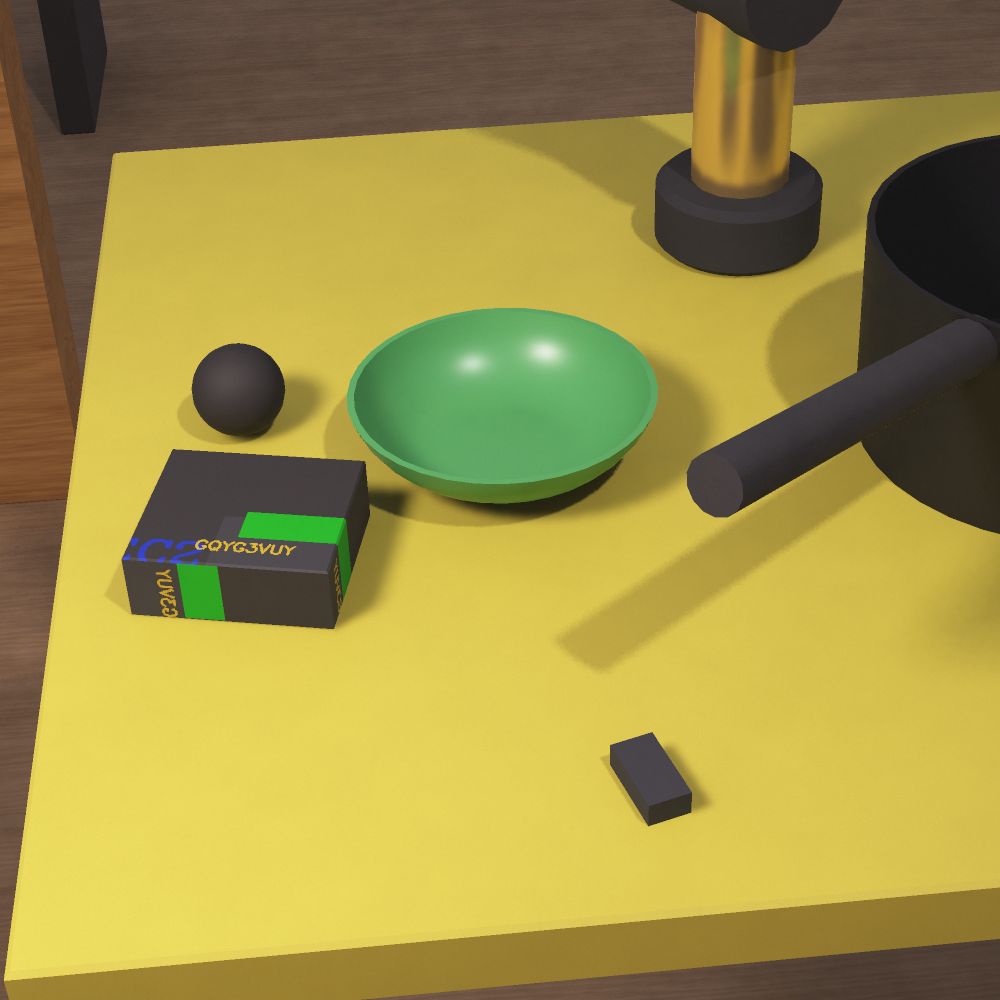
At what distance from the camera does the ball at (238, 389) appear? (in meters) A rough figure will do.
0.82 m.
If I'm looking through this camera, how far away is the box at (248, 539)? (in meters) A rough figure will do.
0.75 m.
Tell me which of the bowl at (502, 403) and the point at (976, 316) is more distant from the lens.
The bowl at (502, 403).
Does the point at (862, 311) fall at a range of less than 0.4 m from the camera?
No.
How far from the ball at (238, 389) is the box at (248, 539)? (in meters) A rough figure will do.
0.10 m.
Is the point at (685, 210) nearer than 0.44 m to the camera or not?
No.
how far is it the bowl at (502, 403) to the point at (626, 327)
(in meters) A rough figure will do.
0.09 m.
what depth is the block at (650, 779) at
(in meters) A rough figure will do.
0.67 m.
